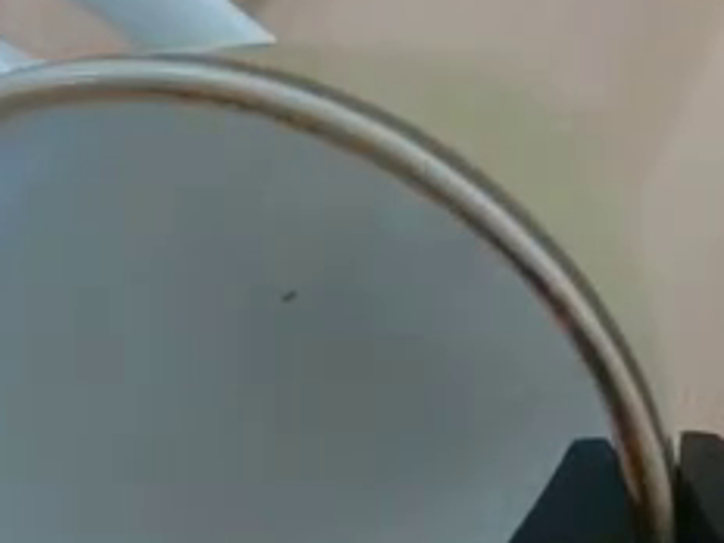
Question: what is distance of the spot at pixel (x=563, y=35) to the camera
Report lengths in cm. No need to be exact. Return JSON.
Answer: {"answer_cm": 38}

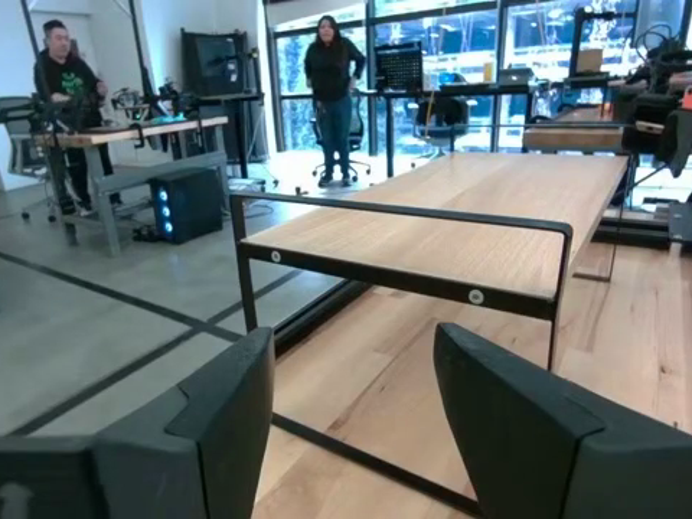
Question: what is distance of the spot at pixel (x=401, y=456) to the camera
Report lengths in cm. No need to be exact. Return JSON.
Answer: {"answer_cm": 33}

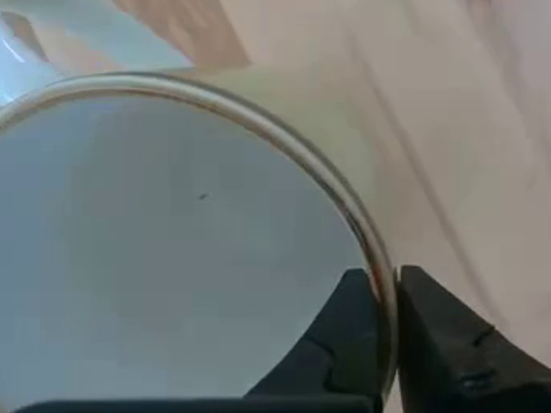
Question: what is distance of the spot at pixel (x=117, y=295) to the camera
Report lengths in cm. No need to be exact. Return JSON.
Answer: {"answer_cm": 13}

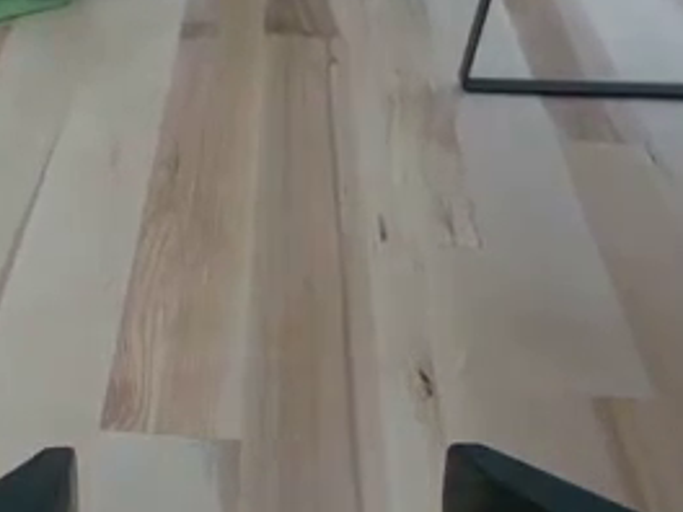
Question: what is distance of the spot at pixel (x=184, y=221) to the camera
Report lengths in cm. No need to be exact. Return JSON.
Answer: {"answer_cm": 33}

